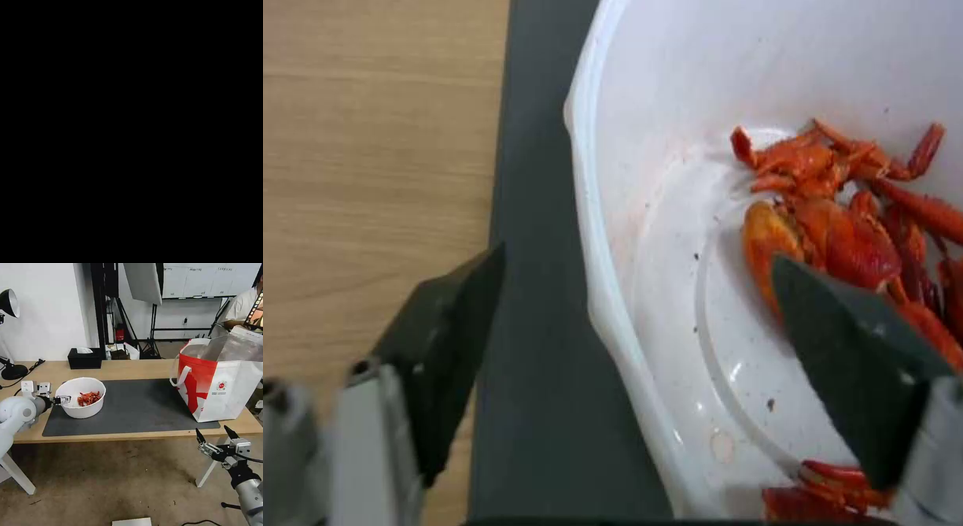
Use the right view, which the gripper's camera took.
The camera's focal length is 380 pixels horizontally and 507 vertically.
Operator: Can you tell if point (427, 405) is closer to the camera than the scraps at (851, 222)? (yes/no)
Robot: yes
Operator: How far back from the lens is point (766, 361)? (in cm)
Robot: That's 17.6 cm.
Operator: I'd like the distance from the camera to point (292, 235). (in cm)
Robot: 18.8 cm, roughly.
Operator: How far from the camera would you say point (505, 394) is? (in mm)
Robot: The camera is 164 mm from point (505, 394).
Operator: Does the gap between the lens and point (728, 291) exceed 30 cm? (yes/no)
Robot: no
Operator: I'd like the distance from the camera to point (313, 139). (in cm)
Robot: It's about 21.3 cm away.
